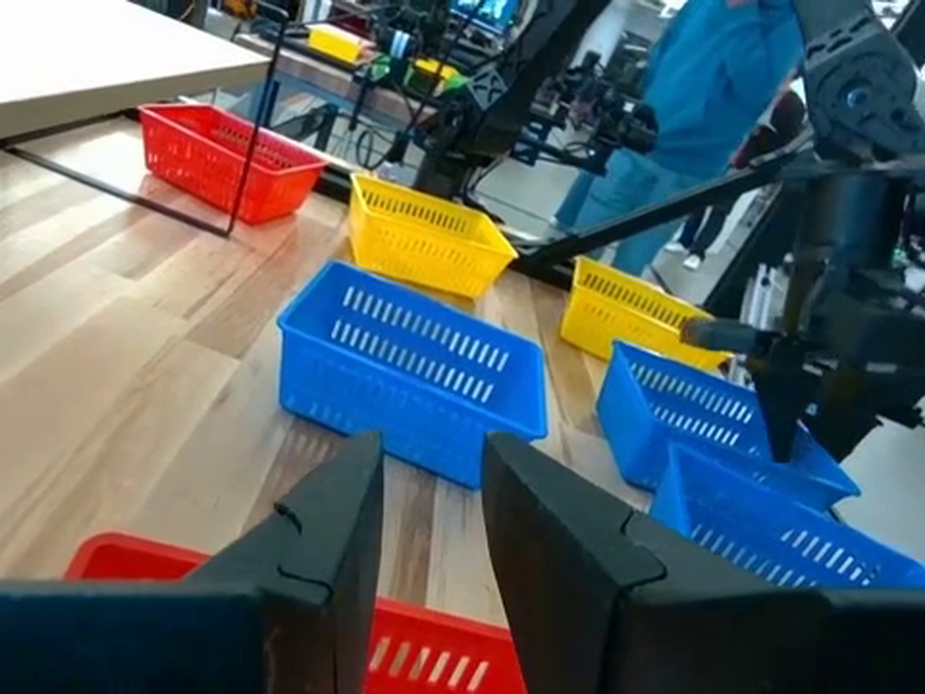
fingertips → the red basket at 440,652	5.1 in.
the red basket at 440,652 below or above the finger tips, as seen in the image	Below.
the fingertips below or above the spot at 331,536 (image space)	Above.
